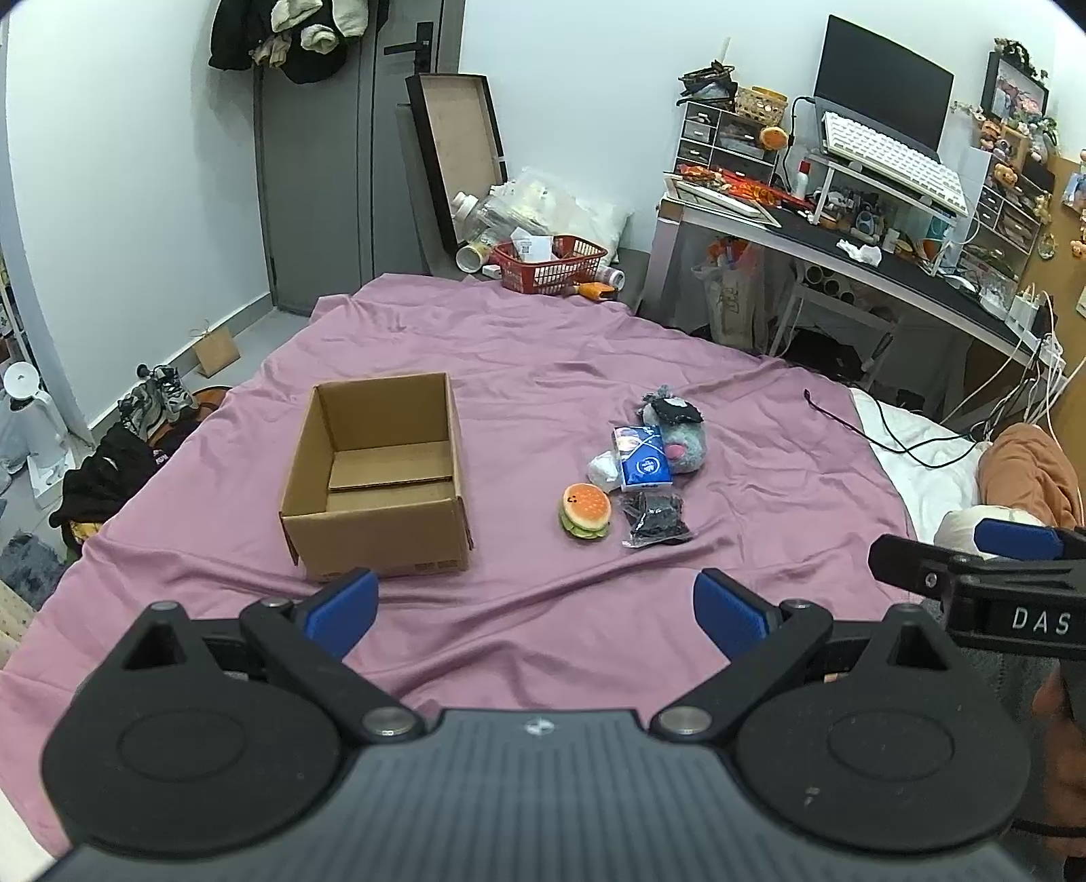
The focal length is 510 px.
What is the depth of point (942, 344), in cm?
107.4
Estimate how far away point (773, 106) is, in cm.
82.0
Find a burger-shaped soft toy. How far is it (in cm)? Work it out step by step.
Pixel: (585, 510)
Endpoints: (580, 540), (589, 483)
Apparent size = √((589 − 580)² + (540 − 483)²) = 58 px
True size ≈ 5.8 cm
Depth = focal length × true size ÷ apparent size = 510 × 5.8 ÷ 58 = 51.0 cm
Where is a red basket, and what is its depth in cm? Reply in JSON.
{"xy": [550, 261], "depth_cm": 87.9}
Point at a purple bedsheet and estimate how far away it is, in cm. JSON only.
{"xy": [543, 353], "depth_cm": 74.8}
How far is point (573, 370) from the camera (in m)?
0.71
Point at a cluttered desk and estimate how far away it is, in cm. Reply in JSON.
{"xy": [882, 237], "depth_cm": 88.3}
